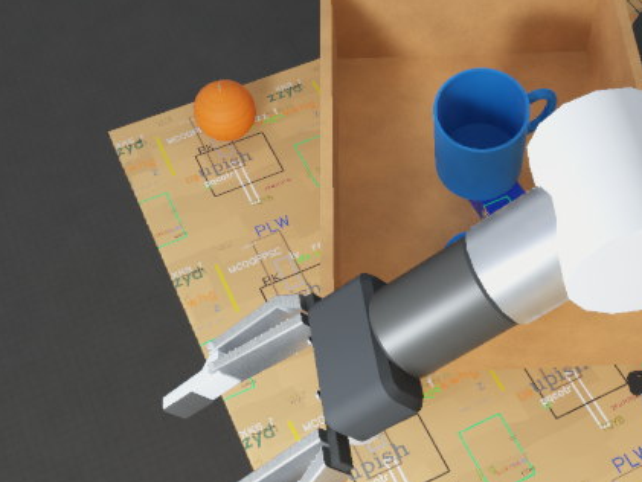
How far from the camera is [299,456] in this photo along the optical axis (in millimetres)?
480

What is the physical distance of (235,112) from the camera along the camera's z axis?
94.1cm

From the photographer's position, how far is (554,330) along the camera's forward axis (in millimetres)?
752

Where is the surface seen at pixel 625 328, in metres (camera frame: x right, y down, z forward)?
(0.253, 0.073, 0.751)

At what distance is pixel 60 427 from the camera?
1.55m

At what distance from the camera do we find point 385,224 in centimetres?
90.5

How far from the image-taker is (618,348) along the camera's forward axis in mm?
780

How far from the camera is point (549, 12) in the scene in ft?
3.21

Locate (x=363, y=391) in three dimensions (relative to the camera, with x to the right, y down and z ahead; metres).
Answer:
(0.021, 0.074, 0.458)

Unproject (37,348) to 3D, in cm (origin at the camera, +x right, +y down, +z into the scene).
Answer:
(-48.1, 18.4, 163.5)

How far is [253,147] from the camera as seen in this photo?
97.7 cm

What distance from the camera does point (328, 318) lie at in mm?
497
